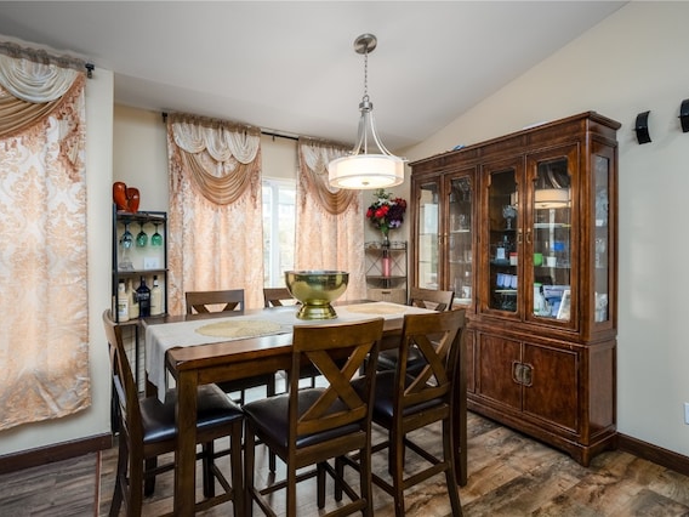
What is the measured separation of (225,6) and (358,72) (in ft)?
3.50

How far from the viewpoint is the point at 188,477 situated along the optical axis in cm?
141

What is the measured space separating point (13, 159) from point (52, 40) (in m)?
0.74

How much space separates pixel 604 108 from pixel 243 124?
9.21 ft

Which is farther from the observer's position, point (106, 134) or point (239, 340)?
point (106, 134)

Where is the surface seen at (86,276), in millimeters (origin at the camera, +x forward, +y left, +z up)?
(2322, 1627, -111)

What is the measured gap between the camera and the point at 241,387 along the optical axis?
2.19 m

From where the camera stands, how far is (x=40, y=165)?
7.15 feet

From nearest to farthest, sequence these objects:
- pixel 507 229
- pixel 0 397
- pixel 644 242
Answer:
1. pixel 0 397
2. pixel 644 242
3. pixel 507 229

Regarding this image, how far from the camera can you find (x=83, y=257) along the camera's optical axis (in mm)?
2306

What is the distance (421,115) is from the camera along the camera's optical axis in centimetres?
359

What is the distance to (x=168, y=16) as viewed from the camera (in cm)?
212

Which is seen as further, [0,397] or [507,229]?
[507,229]

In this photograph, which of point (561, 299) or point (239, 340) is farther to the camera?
point (561, 299)

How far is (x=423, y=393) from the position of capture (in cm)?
180

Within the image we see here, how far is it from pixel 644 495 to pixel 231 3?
3498mm

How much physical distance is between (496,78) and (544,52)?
0.36 metres

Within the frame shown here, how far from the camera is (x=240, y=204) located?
3.42 m

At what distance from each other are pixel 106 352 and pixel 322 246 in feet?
7.05

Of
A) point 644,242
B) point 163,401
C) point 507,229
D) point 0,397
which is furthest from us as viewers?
point 507,229

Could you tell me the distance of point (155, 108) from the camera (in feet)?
10.0

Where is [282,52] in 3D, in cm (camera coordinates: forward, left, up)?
(254, 42, 138)

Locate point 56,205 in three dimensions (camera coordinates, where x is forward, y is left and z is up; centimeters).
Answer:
(223, 175, 32)
